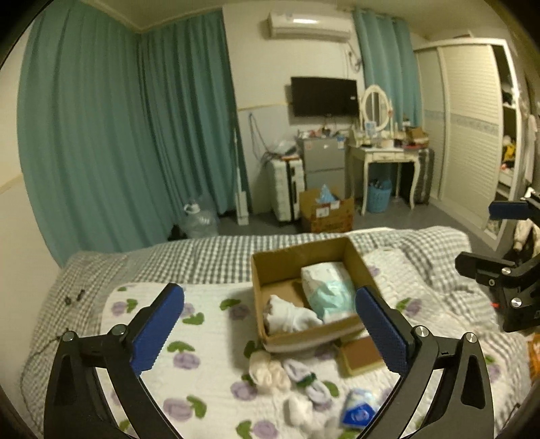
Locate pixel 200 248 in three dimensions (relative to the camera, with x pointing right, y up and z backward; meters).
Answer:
(-0.207, -0.066, -0.612)

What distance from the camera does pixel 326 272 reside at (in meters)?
0.434

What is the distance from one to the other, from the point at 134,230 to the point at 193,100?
1.407m

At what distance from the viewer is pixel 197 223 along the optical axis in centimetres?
160.4

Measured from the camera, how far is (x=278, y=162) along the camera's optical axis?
1712mm

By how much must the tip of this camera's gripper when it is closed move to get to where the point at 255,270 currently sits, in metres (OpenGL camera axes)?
(-0.025, -0.056, -0.295)

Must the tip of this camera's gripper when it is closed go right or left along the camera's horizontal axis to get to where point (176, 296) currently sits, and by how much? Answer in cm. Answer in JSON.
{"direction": "left", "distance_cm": 4.8}

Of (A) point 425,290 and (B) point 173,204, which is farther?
(B) point 173,204

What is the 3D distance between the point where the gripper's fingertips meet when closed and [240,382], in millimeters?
299

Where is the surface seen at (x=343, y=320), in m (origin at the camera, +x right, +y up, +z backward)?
(0.119, -0.150, -0.295)

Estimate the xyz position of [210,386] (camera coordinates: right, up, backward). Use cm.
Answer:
(-9.9, -27.3, -26.9)

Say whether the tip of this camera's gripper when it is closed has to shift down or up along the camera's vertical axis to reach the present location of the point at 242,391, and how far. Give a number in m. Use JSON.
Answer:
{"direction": "down", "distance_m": 0.253}

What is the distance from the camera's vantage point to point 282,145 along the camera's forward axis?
5.774ft

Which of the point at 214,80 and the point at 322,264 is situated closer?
the point at 322,264

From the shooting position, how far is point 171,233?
1.985 meters

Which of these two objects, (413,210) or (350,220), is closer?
(350,220)

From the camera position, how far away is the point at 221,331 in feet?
1.262

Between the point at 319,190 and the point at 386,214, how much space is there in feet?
2.804

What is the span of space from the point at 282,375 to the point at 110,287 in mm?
545

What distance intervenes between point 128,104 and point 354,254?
2039 mm

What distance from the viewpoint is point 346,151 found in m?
2.046

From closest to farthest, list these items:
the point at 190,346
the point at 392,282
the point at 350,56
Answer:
1. the point at 190,346
2. the point at 392,282
3. the point at 350,56

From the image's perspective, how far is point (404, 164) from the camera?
2.001 m

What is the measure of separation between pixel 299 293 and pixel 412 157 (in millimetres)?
2099

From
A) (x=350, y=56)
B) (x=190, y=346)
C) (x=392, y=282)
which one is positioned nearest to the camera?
(x=190, y=346)

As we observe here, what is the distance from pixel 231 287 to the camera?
1.595 feet

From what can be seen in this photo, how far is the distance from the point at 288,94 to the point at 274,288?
1981mm
